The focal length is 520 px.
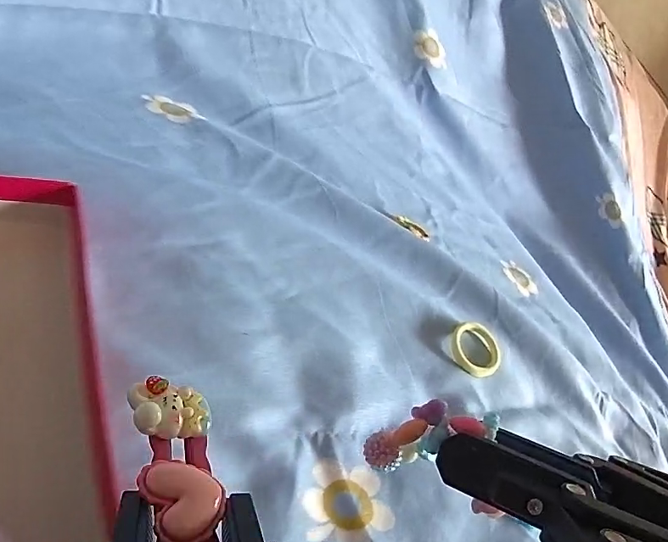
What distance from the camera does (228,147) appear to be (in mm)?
366

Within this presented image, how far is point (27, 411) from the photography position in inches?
6.60

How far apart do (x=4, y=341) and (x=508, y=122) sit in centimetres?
64.3

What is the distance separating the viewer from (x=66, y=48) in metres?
0.359

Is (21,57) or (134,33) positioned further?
(134,33)

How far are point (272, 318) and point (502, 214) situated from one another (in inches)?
16.48

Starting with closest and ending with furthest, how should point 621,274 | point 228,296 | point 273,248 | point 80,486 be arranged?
point 80,486
point 228,296
point 273,248
point 621,274

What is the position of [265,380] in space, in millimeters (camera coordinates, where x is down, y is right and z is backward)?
(51, -32, -242)

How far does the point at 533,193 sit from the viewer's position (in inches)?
25.33

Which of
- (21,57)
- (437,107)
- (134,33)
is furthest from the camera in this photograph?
(437,107)

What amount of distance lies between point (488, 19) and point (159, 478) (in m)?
0.718

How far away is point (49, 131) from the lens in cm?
29.2

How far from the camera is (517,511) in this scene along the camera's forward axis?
14.7 cm

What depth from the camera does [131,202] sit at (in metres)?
0.280

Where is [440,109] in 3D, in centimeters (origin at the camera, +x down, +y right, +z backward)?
(-18.5, 12.9, -57.7)

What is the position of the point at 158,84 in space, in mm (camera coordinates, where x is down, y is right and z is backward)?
(-157, -132, -394)

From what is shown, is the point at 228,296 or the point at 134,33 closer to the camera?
the point at 228,296

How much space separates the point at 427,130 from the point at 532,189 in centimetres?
17.8

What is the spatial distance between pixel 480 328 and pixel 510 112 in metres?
0.435

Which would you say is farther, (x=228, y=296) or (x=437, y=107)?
(x=437, y=107)

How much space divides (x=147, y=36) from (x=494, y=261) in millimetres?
362

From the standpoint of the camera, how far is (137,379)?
207 millimetres

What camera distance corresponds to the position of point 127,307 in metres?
0.234
